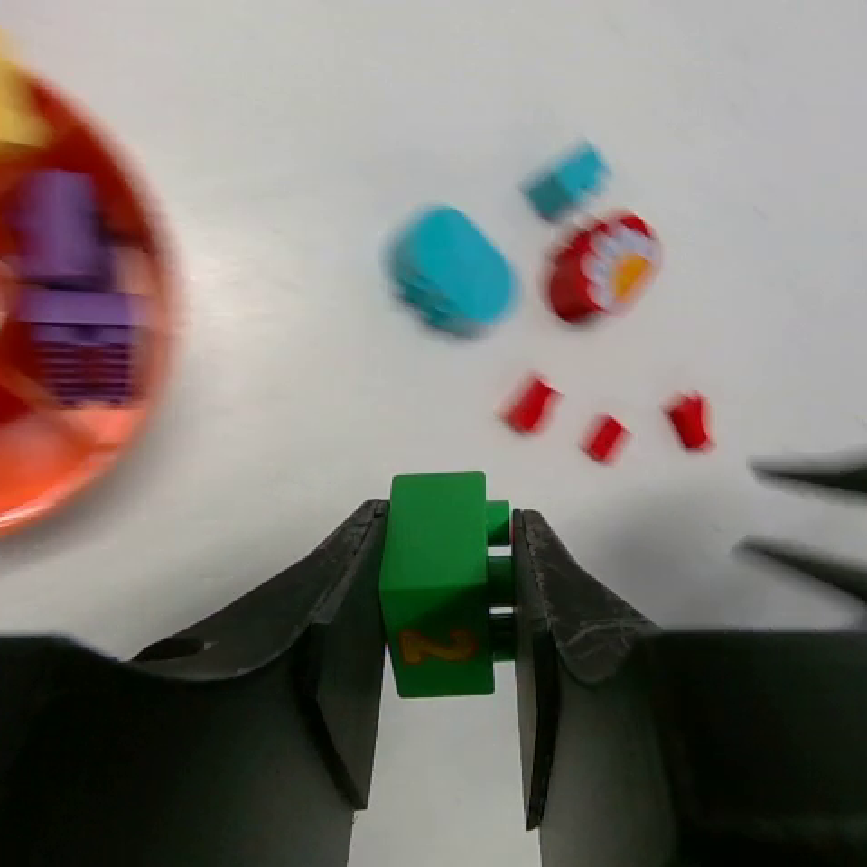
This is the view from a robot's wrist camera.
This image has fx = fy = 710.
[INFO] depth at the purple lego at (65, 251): 21 centimeters
